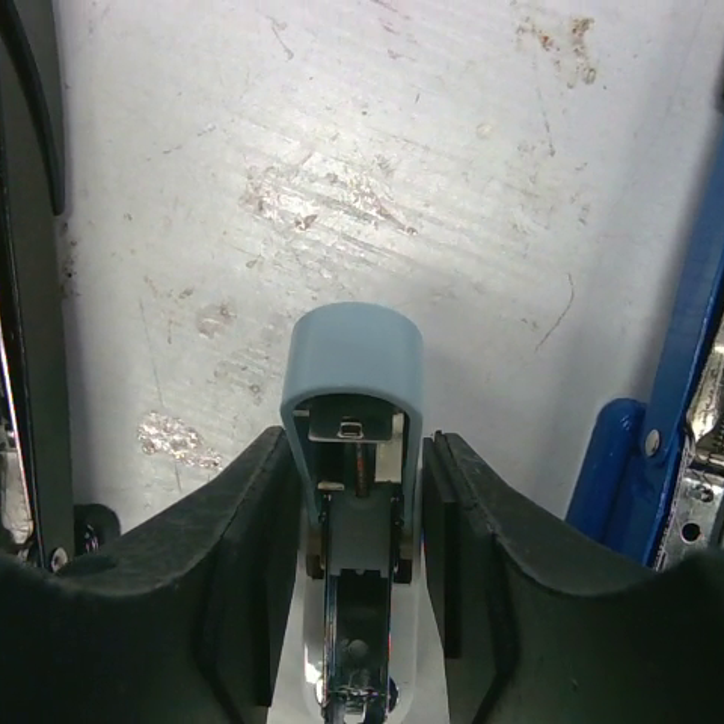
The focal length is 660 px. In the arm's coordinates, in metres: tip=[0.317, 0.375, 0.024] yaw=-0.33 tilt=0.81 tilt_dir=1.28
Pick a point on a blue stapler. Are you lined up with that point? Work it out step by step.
Blue stapler: at (682, 448)
Spot straight below the gripper: (360, 441)
Error right in the picture ≈ 0.067 m
Error up in the picture ≈ 0.002 m
Picture right, in the arm's axes = (cos(yaw), sin(yaw)) = (cos(-0.33), sin(-0.33)) = (0.946, -0.324)
Picture up, in the arm's axes = (-sin(yaw), cos(yaw)) = (0.324, 0.946)
Move = error right × picture right + error up × picture up = 0.067 × (0.946, -0.324) + 0.002 × (0.324, 0.946) = (0.064, -0.020) m
Goal = tip + move = (0.317, 0.375) + (0.064, -0.020) = (0.381, 0.355) m
Length of the move = √(0.064² + (-0.020)²) = 0.067 m
Lined up (within 0.02 m)? 0.067 ≥ 0.02, so no
